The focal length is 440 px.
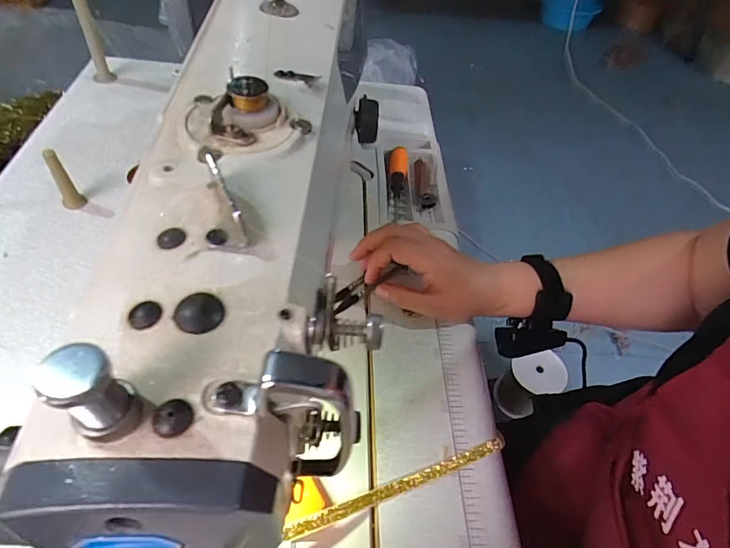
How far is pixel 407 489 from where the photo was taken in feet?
1.07

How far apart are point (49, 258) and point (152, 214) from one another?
324 mm

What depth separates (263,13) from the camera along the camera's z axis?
309 mm

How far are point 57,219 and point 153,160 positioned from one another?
33.4cm

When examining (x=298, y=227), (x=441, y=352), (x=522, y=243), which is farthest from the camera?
(x=522, y=243)

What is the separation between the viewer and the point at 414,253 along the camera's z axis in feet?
1.32

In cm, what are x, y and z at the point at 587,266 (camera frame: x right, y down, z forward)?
(22.4, -0.8, 43.7)

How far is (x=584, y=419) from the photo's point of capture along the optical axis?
48.1 cm

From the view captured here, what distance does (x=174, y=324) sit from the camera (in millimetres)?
147

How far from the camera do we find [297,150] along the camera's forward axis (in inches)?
8.68

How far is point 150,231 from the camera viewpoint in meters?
0.18

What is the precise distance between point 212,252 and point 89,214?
1.256ft

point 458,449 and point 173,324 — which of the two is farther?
point 458,449

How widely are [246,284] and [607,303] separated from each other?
38.7cm

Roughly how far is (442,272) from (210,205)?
0.866 feet

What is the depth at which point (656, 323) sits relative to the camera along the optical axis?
1.425 ft

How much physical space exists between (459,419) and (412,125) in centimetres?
44.7

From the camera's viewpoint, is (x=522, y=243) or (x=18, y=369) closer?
(x=18, y=369)

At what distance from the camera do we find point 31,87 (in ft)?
6.62

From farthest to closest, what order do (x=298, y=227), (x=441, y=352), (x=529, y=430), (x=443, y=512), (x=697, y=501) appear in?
(x=529, y=430), (x=441, y=352), (x=443, y=512), (x=697, y=501), (x=298, y=227)

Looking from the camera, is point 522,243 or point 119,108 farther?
point 522,243

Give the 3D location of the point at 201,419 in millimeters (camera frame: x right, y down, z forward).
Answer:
(-49, 43, 130)

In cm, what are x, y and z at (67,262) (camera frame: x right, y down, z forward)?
(-28.8, -1.1, 42.1)
